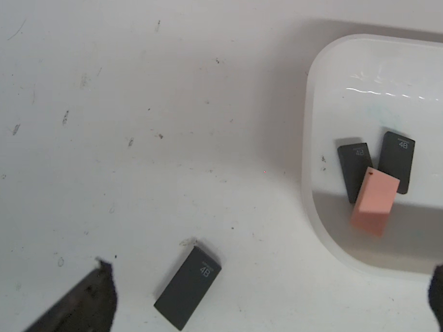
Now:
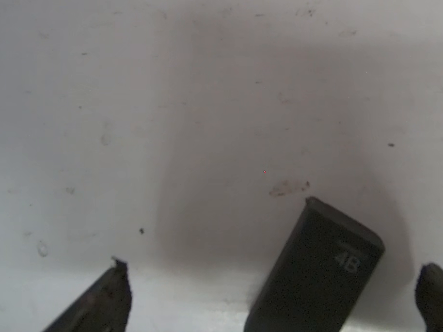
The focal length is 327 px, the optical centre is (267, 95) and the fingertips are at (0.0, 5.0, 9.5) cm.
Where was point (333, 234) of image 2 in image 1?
[201, 258]
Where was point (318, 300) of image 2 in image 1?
[190, 291]
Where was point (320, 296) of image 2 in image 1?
[190, 289]
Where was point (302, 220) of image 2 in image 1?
[189, 254]
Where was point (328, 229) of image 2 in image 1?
[199, 256]
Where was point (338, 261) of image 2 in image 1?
[200, 271]
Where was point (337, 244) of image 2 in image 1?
[201, 263]
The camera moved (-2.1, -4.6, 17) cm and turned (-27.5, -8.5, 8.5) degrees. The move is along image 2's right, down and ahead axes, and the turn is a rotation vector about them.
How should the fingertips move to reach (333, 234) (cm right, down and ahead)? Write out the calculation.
In image 1: (201, 258)
Lens distortion: small, but non-square pixels can throw off triangulation
Estimated depth ~ 9.6 cm
Right of the camera ~ 1.9 cm
Down from the camera ~ 3.8 cm
Offset = (right, down, depth) - fingertips = (1.9, 3.8, 9.6) - (0.0, 5.0, 9.5) = (1.9, -1.2, 0.1) cm
Between the fingers? maybe
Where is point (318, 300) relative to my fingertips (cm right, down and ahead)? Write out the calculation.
In image 1: (190, 291)
Lens distortion: small
Without the rotation = (190, 291) rotated by (27.5, 8.5, -8.5) degrees = (262, 117)
Disparity in y = 117 - 300 = -183 px
Pixels from centre = 117 - 95 = 22 px
Depth = (focal length * move down - pixels from centre * move ahead) / disparity = (327 * (-4.6) - 22 * 17) / (-183) = (-1504.2 - 374) / (-183) = -1878.2 / (-183) = 10.3 cm
Right of the camera ~ 1.6 cm
Down from the camera ~ 6.1 cm
Offset = (right, down, depth) - fingertips = (1.6, 6.1, 10.3) - (0.0, 5.0, 9.5) = (1.6, 1.1, 0.8) cm
Between the fingers? maybe
